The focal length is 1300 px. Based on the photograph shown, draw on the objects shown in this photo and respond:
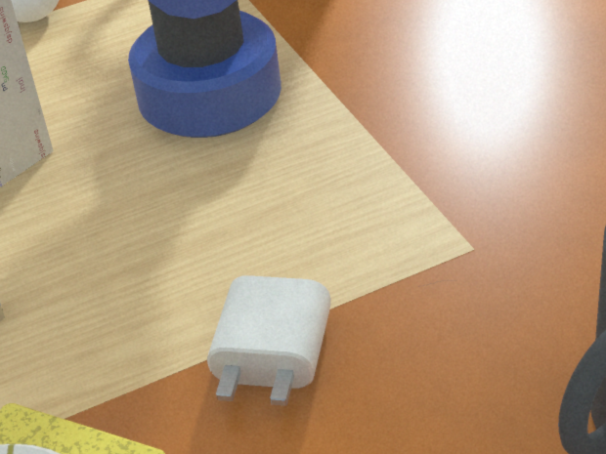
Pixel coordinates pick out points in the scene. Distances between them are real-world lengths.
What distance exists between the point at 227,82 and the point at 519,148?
14.7 centimetres

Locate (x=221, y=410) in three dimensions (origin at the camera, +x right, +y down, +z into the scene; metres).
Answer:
(-0.033, 0.074, 0.525)

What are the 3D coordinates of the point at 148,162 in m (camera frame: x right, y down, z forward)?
(-0.077, -0.032, 0.651)

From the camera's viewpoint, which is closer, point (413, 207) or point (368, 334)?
point (368, 334)

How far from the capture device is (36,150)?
0.655 meters

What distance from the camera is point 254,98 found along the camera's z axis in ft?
2.144

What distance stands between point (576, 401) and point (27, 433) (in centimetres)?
20.5

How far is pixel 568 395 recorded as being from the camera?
43.3 centimetres

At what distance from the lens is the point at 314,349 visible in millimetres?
523

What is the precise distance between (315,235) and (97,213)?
10.8cm

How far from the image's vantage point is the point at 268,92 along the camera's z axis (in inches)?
26.03

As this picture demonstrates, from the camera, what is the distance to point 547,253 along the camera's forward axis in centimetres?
57.5

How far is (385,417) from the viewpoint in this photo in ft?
1.686

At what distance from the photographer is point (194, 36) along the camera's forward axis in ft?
2.086

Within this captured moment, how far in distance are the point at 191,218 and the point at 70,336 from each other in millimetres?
87

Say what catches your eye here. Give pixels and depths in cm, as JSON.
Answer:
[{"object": "charger", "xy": [269, 335], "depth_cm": 52.3}]
